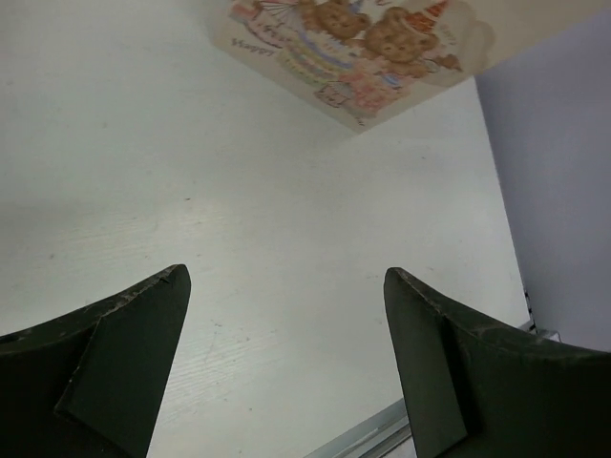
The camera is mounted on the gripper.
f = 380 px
Q1. For this image, determine the depth of the point at <145, 163>. Use inches. Just the number.
A1. 13.2

Q2. the depth at the point at <126, 223>? Use inches. Just the number.
A2. 12.5

Q3. Determine whether the point at <136, 382> is positioned farther from the camera than the point at <394, 214>.
A3. no

Q4. Depth to the point at <396, 419>, please. Use inches. Just the number.
A4. 17.8

Q5. Is the point at <439, 180> or the point at <211, 260> the nearer one?
A5. point at <211, 260>

Q6. Between the point at <439, 180> and the point at <145, 163>, what's the distance? Use inches. Just the number.
A6. 16.4

